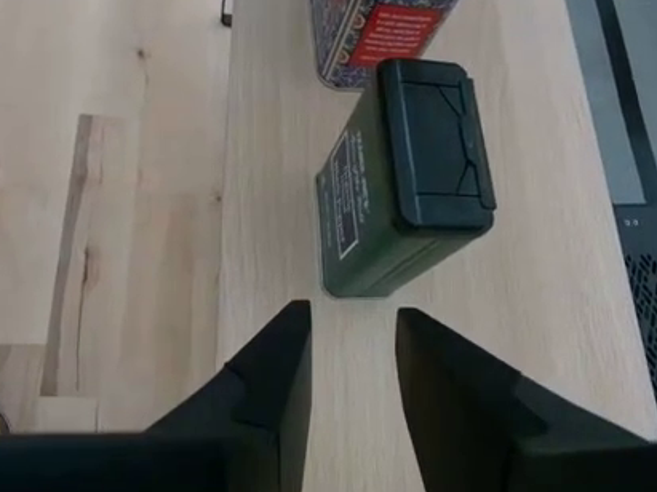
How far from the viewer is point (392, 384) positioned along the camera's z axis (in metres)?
0.211

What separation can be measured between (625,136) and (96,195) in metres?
1.548

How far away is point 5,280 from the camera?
0.320 m

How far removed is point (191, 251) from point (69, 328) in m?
0.091

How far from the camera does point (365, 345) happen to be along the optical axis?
213 millimetres

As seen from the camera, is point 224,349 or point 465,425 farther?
point 224,349

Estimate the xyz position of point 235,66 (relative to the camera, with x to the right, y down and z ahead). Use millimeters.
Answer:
(-44, -85, 242)

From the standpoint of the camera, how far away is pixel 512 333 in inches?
9.16

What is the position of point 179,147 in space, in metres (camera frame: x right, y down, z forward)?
(-0.110, -0.073, 0.379)

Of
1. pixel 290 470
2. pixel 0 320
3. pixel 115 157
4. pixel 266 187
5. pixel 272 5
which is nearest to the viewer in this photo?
pixel 290 470

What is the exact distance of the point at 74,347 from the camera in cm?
31.8

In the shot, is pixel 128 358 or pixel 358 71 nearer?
pixel 358 71

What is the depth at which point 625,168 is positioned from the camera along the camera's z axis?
1454 mm

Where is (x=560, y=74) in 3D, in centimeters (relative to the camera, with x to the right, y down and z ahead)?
(12.9, -9.6, 29.2)

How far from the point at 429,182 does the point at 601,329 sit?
0.485 feet

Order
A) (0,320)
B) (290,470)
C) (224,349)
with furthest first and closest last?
(0,320), (224,349), (290,470)

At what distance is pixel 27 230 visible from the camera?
0.333 metres

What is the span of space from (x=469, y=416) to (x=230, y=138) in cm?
18.5

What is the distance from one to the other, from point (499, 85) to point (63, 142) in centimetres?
29.0

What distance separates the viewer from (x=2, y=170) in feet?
1.118

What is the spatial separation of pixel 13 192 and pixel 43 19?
0.474 feet

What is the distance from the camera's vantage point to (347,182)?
0.186m

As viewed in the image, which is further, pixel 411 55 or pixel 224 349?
pixel 411 55
